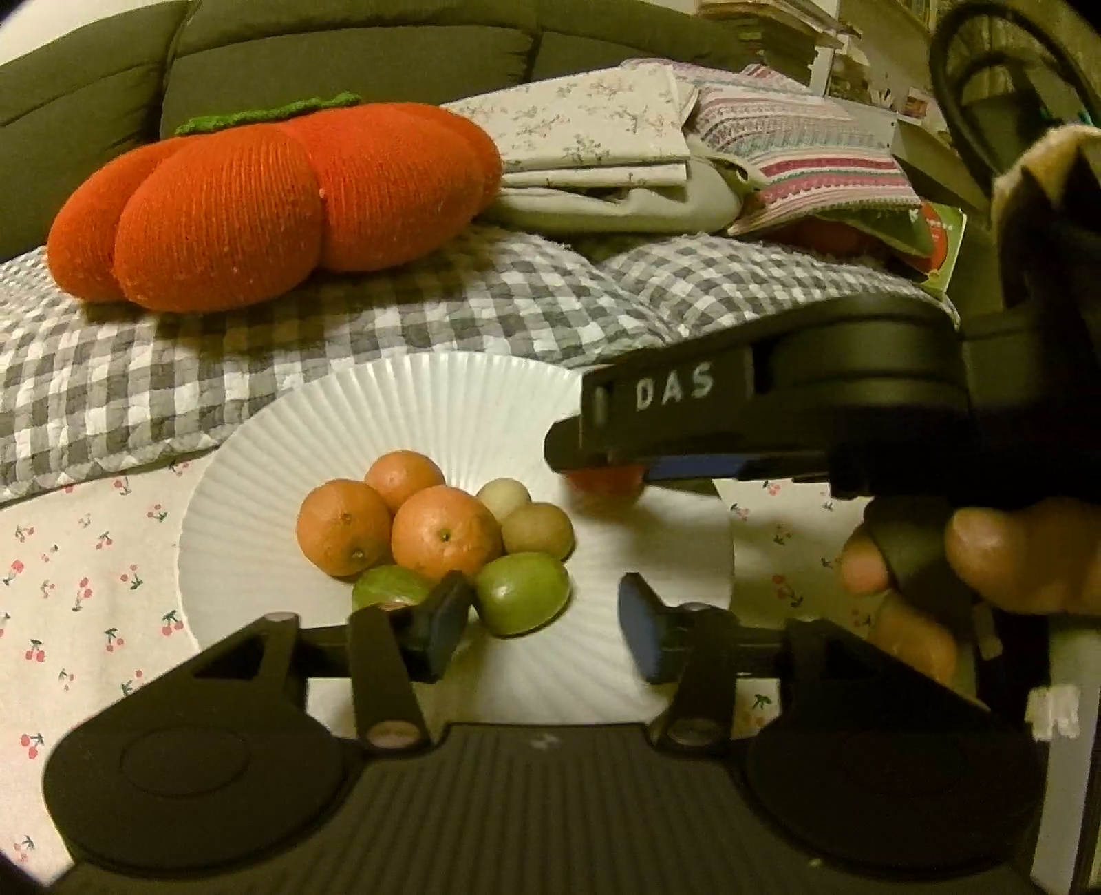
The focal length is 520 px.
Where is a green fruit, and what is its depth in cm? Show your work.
Pixel: (521, 588)
Edge pixels: (506, 556), (538, 627)
Size in the image = √((538 - 506)² + (627 - 556)²) = 78 px
Real size ≈ 2.7 cm
Distance = focal length × real size / size in the image = 520 × 2.7 / 78 = 18.0 cm
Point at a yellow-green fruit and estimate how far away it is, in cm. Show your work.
Pixel: (537, 527)
Edge pixels: (502, 524), (574, 534)
Size in the image = √((574 - 502)² + (534 - 524)²) = 73 px
Real size ≈ 2.8 cm
Distance = focal length × real size / size in the image = 520 × 2.8 / 73 = 19.9 cm
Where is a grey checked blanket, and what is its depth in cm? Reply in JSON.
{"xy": [116, 386], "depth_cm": 21.3}
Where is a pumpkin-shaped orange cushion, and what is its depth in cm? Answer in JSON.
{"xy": [204, 222], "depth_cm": 19.6}
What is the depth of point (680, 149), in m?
0.42
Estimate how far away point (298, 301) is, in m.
0.28
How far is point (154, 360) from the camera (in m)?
0.23
